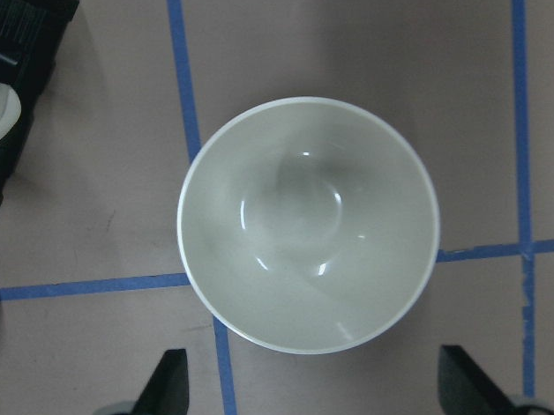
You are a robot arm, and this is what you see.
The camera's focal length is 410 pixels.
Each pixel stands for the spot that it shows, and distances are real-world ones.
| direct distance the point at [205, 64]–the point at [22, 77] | 0.119 m. |
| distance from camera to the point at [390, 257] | 0.272 m. |
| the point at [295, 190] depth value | 0.302 m. |
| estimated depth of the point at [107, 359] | 0.319 m. |
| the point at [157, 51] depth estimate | 0.286 m. |
